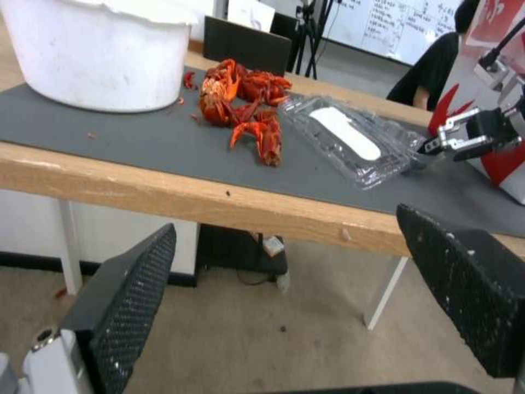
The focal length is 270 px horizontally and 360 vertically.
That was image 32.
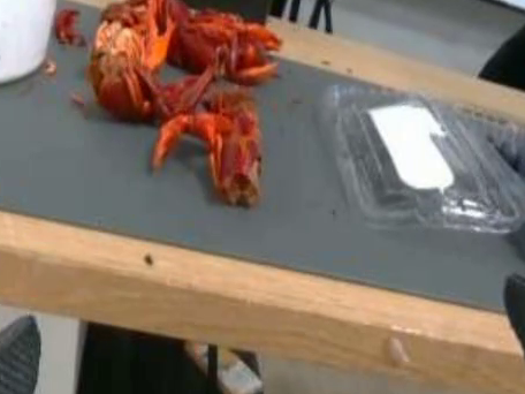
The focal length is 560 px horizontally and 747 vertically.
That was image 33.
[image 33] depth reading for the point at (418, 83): 76.2 centimetres
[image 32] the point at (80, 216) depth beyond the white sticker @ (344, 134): 64.6 centimetres
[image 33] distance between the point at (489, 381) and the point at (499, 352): 1.2 centimetres
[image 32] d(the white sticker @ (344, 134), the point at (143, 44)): 26.9 centimetres
